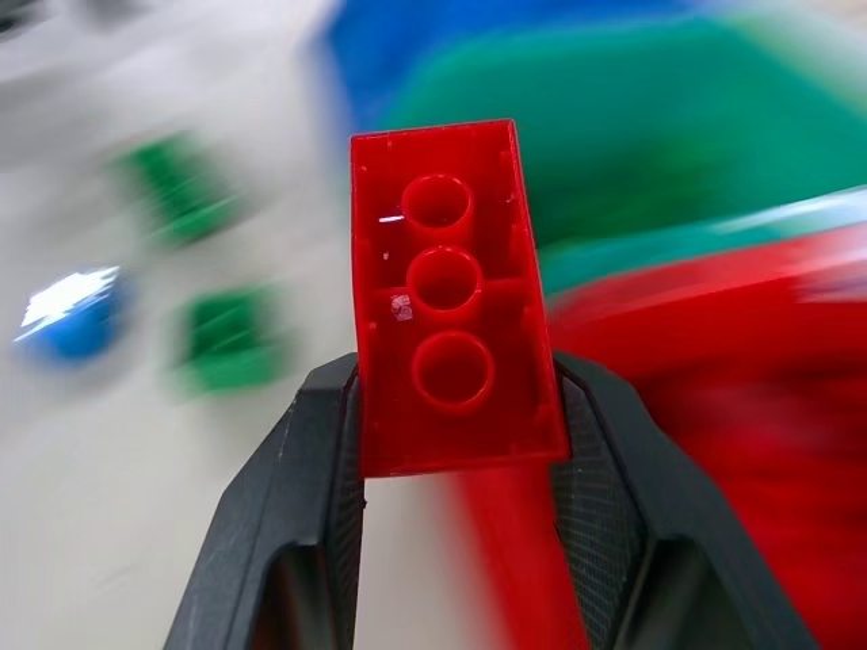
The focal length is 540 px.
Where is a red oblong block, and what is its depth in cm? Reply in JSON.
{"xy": [455, 369], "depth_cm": 8.7}
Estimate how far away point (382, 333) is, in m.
0.088
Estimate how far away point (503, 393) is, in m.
0.084
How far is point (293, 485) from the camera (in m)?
0.063
